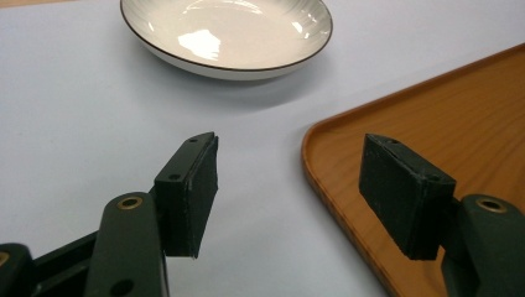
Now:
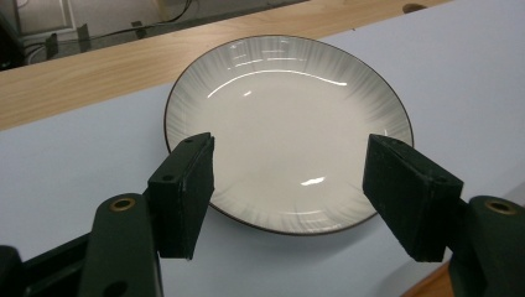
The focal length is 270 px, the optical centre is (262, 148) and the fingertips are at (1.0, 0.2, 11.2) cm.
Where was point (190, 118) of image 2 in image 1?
[150, 12]
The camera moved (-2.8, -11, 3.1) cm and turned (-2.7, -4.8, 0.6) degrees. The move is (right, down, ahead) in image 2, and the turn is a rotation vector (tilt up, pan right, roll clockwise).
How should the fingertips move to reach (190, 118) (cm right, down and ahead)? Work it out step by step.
Same point in image 1: (150, 12)
Lens distortion: small
With the camera's turn undone = (150, 12) rotated by (2.7, 4.8, -0.6) degrees = (172, 1)
Shift in y = 1 - 118 = -117 px
Pixels from centre = 1 - 148 = -147 px
Depth = (focal length * move down - pixels from centre * move ahead) / shift = (270 * (-11) - (-147) * 3.1) / (-117) = (-2970 - (-455.7)) / (-117) = -2514.3 / (-117) = 21.5 cm
Right of the camera = (x - centre x) * depth / focal length = (190 - 262) * 21.5 / 270 = -5.7 cm
Down from the camera = (y - centre y) * depth / focal length = (118 - 148) * 21.5 / 270 = -2.4 cm
Offset = (right, down, depth) - fingertips = (-5.7, -2.4, 21.5) - (1.0, 0.2, 11.2) = (-6.7, -2.6, 10.3) cm
Would closing now pinch that exact spot? no
